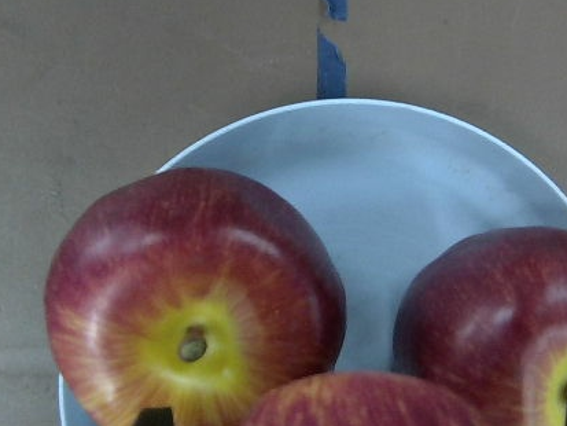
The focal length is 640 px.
### The surface at x=105, y=50 to the surface at x=227, y=73, how far? Measure in mm. Just the number.
41

### The surface at x=320, y=165 to the surface at x=566, y=322, how far? Measure in mm. Just the number.
90

### The surface at x=551, y=297 to the surface at x=217, y=76, how far? Measure in mm. Just the number.
126

### Which one is closer up, the surface at x=551, y=297 or the surface at x=320, y=165?
surface at x=551, y=297

### what is distance of the surface at x=227, y=73 to the camera
Measure in mm. Just the number.
214

### whats closer to the camera the surface at x=566, y=322 or the surface at x=105, y=50
surface at x=566, y=322

